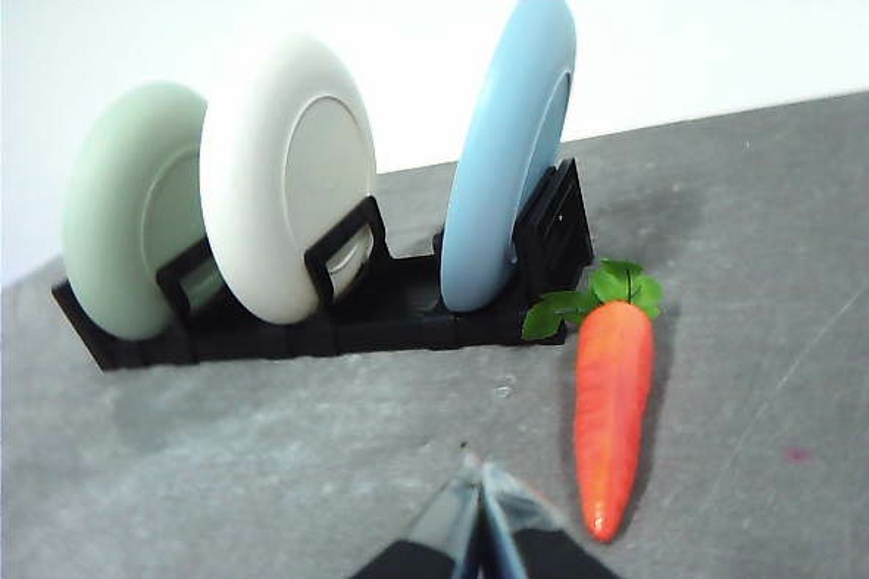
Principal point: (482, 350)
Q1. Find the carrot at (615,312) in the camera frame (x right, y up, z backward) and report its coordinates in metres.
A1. 0.070, 0.020, -0.349

